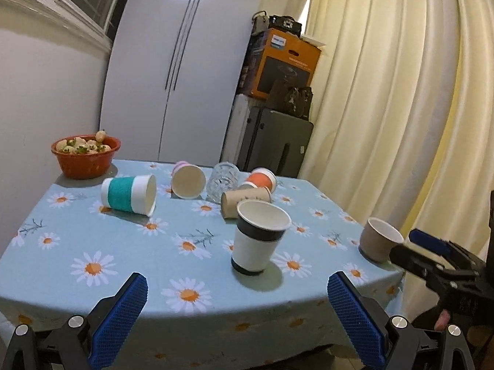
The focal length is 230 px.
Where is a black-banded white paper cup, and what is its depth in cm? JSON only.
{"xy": [261, 237], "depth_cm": 28.2}
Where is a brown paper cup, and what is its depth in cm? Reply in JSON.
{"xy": [230, 199], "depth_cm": 42.5}
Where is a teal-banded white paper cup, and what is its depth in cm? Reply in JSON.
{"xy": [127, 194], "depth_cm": 34.5}
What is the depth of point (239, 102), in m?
1.610
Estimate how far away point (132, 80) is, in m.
1.311
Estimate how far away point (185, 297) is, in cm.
25.7
